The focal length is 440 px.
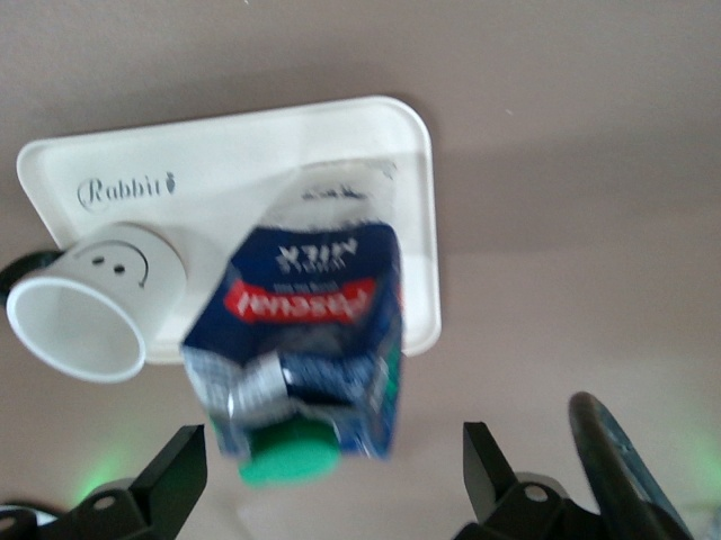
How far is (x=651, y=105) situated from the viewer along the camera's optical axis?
0.27 meters

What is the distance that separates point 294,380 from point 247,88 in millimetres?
222

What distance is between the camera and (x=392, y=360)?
6.38 inches

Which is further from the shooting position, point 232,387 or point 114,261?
point 114,261

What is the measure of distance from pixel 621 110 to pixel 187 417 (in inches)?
19.63

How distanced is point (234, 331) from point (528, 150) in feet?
0.77

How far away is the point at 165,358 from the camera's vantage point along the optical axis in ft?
1.39

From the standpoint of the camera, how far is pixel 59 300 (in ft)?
1.04

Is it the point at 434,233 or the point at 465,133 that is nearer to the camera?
the point at 465,133

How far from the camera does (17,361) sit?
46.1cm

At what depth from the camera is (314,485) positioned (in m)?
0.54

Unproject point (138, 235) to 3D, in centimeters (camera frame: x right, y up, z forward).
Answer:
(-17.2, 2.8, 33.1)

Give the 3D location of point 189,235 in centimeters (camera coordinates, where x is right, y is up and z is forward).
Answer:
(-13.8, 2.9, 34.5)

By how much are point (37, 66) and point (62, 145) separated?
5.1cm

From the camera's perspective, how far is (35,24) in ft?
0.89

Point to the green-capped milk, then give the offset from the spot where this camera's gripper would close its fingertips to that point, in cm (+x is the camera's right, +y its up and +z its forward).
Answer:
[311,332], offset (-0.6, 4.0, -2.4)

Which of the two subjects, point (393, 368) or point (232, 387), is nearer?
point (232, 387)

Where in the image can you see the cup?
[97, 303]

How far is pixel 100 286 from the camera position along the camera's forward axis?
28.0cm
